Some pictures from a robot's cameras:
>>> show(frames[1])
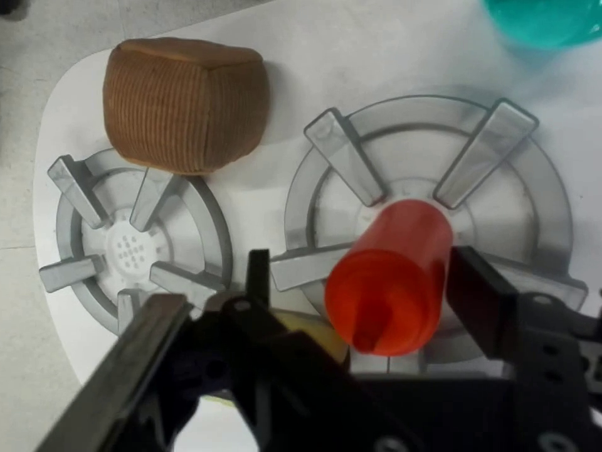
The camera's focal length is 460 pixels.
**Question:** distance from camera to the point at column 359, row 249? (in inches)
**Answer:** Approximately 5.8 inches.

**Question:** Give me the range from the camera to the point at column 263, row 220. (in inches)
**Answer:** Close to 10.2 inches.

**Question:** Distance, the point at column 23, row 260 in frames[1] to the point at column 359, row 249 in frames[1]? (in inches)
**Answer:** approx 42.9 inches

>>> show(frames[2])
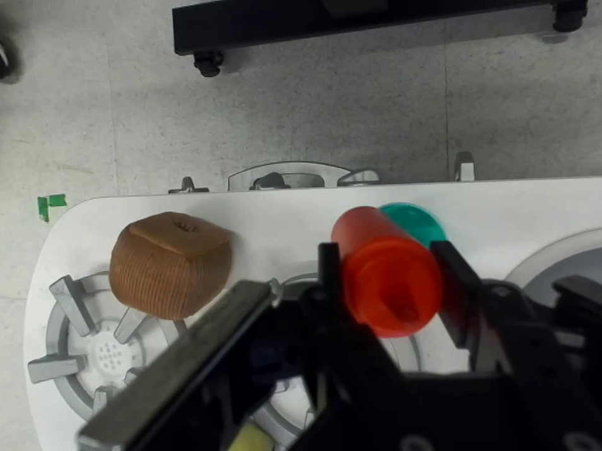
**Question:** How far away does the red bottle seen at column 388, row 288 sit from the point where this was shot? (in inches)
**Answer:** Roughly 5.8 inches from the viewpoint.

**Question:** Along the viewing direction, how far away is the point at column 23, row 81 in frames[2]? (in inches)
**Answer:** It's about 37.5 inches away.

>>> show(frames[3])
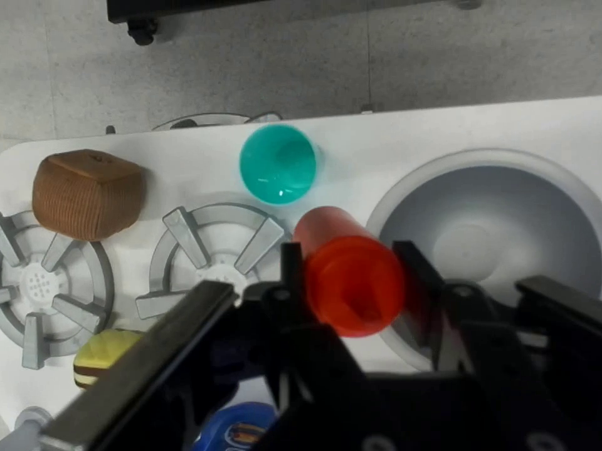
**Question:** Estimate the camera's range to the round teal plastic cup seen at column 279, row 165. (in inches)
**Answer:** Somewhere near 11.3 inches.

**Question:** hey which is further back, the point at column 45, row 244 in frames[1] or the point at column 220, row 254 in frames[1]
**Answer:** Looks like the point at column 45, row 244 in frames[1].

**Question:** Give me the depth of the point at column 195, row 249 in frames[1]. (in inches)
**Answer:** Roughly 10.8 inches.

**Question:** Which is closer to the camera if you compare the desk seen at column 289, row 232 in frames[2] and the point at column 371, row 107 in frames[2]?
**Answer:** The desk seen at column 289, row 232 in frames[2] is closest.

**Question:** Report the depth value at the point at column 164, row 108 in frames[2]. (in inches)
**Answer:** Maybe 33.8 inches.

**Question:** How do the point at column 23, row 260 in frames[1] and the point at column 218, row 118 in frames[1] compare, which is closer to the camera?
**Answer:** The point at column 218, row 118 in frames[1] is nearer the lens.

